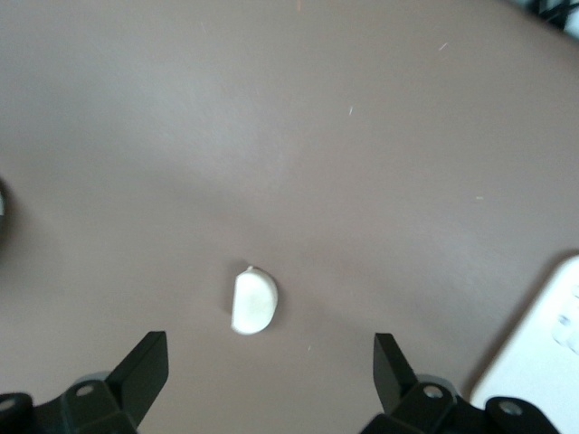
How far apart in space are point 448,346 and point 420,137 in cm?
22.3

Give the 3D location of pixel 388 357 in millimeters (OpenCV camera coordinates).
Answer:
(35, 50, 127)

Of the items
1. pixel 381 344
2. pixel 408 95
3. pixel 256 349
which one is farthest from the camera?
pixel 256 349

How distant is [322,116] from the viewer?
0.364m

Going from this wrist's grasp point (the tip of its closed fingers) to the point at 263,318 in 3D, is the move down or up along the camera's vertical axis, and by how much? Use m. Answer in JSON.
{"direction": "down", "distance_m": 0.038}

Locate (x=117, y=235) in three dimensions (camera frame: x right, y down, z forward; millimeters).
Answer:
(-195, 16, 389)

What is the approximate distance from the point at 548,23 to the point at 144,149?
430 millimetres

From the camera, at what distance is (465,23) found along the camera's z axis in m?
0.348

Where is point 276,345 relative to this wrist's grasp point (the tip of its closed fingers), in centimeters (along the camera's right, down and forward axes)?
(-0.7, 7.6, 22.2)

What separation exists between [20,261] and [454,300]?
486 millimetres

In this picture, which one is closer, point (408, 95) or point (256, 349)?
point (408, 95)

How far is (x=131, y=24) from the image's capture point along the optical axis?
1.214ft

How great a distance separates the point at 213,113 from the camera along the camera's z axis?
1.218 feet

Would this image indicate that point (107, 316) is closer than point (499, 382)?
No

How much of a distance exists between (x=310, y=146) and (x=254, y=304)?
0.568 ft

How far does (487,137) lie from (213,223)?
0.298 metres

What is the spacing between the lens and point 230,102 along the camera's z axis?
1.211ft

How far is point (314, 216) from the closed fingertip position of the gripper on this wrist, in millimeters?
221

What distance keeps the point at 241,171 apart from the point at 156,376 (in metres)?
0.261

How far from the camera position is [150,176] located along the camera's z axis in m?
0.381

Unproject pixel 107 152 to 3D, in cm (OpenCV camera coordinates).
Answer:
(-20.3, -7.5, 38.2)

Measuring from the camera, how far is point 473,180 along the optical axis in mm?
359

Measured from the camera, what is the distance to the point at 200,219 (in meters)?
0.381

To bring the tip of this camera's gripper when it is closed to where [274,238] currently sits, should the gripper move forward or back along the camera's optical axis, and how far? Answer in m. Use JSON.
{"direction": "forward", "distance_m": 0.213}

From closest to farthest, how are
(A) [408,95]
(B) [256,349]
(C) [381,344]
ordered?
(C) [381,344] → (A) [408,95] → (B) [256,349]

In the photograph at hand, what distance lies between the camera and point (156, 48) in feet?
1.215
